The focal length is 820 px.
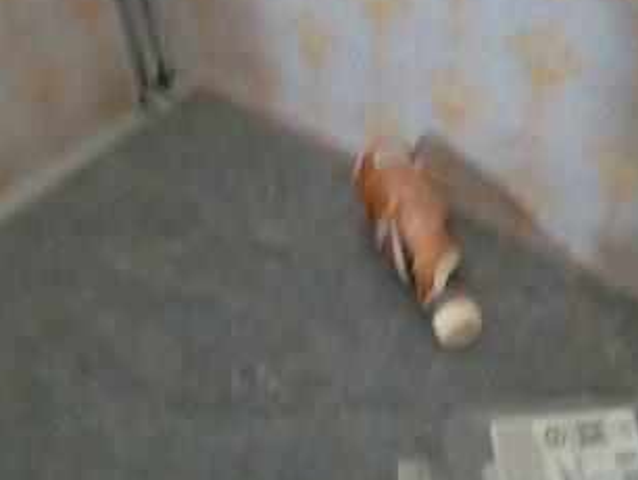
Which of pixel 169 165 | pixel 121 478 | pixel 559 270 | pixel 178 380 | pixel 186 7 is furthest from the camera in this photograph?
pixel 186 7

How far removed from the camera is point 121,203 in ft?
2.311

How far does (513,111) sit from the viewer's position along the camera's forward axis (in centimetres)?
58.3

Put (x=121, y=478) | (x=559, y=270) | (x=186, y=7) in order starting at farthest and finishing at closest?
(x=186, y=7), (x=559, y=270), (x=121, y=478)

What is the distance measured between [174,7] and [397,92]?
0.270 metres

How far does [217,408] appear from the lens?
0.555 meters

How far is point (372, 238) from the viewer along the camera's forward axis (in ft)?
2.137

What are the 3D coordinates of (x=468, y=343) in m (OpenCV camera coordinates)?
(0.105, 0.073, 0.571)

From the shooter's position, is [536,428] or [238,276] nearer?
[536,428]

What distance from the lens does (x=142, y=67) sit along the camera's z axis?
0.850 metres

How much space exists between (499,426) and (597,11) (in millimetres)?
259

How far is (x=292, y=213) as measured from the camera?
0.680 metres

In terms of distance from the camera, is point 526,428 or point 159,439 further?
point 159,439

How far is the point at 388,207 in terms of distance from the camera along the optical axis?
603 millimetres

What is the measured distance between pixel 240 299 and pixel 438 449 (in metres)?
0.191

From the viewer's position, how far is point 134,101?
876mm

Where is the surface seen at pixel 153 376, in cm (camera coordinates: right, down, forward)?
(-11.5, 9.5, 57.8)

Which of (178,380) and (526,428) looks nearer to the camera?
(526,428)

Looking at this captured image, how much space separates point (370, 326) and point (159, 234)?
19.7 centimetres

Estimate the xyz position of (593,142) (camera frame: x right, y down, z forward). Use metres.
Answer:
(0.189, -0.067, 0.550)

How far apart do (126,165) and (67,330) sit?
183mm

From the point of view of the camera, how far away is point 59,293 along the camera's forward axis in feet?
2.095

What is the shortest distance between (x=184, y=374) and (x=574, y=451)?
0.269 metres
